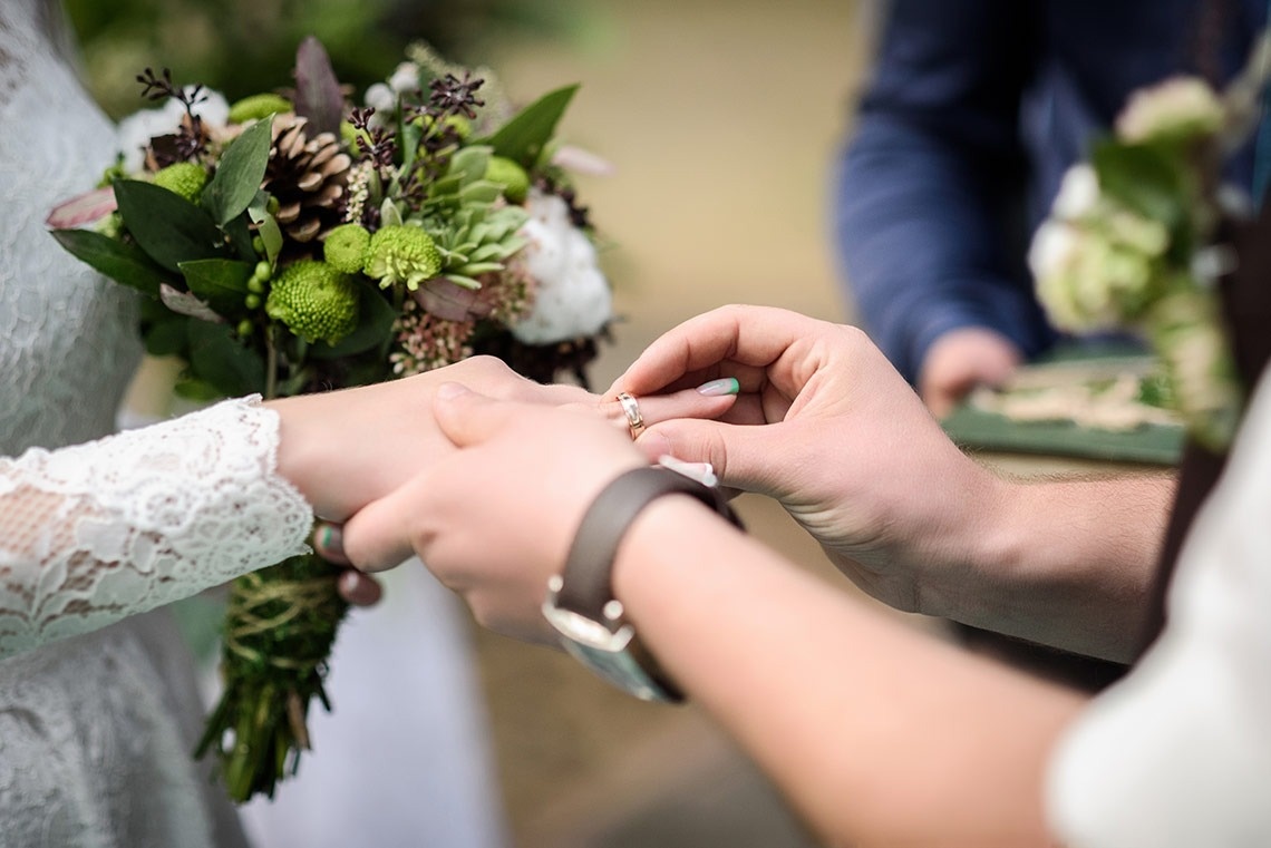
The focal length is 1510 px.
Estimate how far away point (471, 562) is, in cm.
64.1
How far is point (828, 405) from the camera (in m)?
0.75
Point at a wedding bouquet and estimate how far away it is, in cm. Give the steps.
Location: (336, 293)
Endpoints: (227, 789), (418, 46)
Size in pixels = √((418 − 227)² + (789 − 46)²) = 767 px
Actual size ≈ 39.1 cm
Distance from the camera = focal length × actual size / size in pixels = 1510 × 39.1 / 767 = 77.0 cm
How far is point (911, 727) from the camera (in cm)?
54.1
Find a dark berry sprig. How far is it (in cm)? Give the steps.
Location: (188, 126)
Endpoints: (163, 69), (190, 158)
Size in pixels = √((190 − 163)² + (158 − 69)²) = 93 px
Actual size ≈ 4.7 cm
Distance from the camera = focal length × actual size / size in pixels = 1510 × 4.7 / 93 = 76.3 cm
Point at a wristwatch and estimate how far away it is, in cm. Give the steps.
Location: (593, 588)
Endpoints: (597, 672), (650, 466)
Size in pixels = √((650 − 597)² + (672 − 466)²) = 213 px
Actual size ≈ 8.5 cm
Distance from the camera = focal length × actual size / size in pixels = 1510 × 8.5 / 213 = 60.3 cm
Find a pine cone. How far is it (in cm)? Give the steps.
Location: (307, 178)
Endpoints: (293, 115), (316, 237)
Size in pixels = √((316 − 293)² + (237 − 115)²) = 124 px
Actual size ≈ 6.2 cm
Distance from the camera = focal length × actual size / size in pixels = 1510 × 6.2 / 124 = 75.5 cm
